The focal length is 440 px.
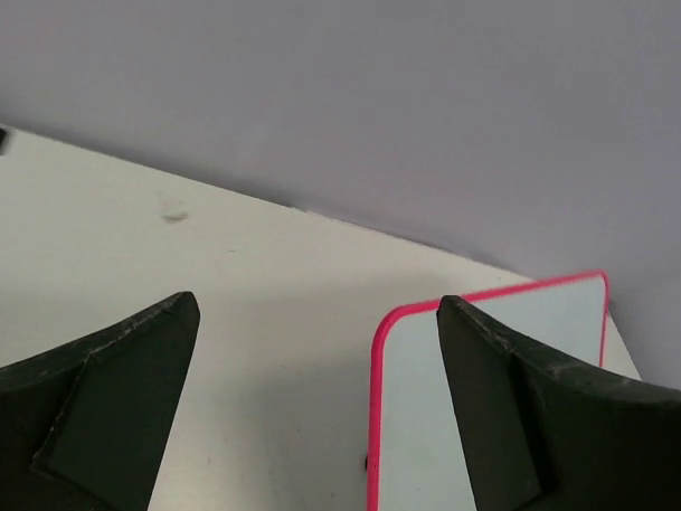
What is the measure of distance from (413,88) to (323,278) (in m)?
0.227

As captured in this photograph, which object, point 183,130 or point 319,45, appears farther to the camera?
point 183,130

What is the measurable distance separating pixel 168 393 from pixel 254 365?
0.294 meters

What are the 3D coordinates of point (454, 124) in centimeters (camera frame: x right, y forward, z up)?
(11.9, 46.1, 13.7)

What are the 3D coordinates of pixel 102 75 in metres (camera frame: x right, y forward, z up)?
(-0.209, 0.376, 0.158)

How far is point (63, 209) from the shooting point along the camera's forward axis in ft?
1.270

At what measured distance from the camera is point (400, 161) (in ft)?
1.644

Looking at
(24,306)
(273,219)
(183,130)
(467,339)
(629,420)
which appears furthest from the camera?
(273,219)

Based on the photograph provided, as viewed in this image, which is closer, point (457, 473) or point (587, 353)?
point (457, 473)

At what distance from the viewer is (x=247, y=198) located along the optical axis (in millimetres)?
511

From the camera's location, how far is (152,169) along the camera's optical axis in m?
0.460

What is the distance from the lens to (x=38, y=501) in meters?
0.073

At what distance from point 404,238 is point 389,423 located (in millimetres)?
374

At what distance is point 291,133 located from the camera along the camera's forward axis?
453 mm

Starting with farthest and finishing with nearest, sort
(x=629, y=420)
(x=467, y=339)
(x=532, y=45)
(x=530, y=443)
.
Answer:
(x=532, y=45), (x=467, y=339), (x=530, y=443), (x=629, y=420)

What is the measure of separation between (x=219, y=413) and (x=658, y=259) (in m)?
0.760

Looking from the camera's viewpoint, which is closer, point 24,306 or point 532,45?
point 24,306

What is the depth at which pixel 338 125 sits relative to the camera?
450mm

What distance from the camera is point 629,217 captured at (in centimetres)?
63.4

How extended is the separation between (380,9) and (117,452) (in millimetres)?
361

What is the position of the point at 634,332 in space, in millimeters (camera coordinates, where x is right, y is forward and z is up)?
(579, 869, -152)

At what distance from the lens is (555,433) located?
0.073 m

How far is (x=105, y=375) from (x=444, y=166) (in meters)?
0.473
